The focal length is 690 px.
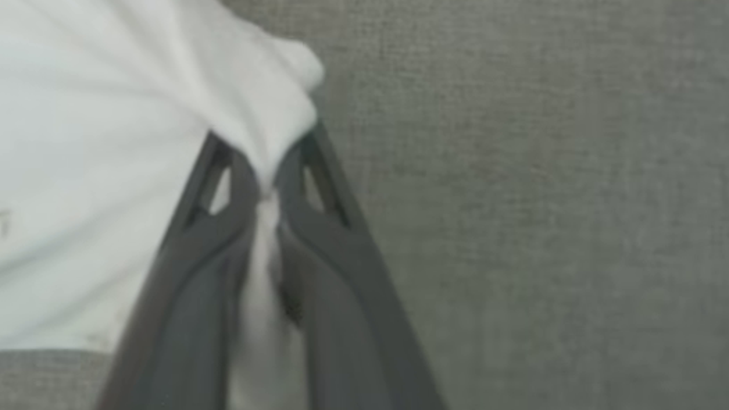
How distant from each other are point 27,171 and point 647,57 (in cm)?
14.7

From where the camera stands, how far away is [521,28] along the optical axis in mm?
172

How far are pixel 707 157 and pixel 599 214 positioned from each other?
30 millimetres

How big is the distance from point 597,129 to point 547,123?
1.2 centimetres

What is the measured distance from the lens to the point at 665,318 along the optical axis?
175 millimetres

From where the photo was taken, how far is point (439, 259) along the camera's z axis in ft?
0.56

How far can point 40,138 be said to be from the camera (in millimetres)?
123

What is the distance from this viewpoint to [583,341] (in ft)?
0.57

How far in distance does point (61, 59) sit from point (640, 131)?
0.444 feet

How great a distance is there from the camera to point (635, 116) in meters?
0.17

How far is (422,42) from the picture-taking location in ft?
0.56

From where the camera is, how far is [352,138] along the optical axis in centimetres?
16.8

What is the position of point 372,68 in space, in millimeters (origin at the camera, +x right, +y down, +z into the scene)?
(2, -34, 168)

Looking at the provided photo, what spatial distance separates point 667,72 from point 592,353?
0.229 ft

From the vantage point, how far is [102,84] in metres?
0.12

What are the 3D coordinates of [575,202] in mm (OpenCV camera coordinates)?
(49, -2, 173)

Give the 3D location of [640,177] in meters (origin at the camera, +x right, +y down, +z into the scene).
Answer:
(0.065, -0.008, 0.174)
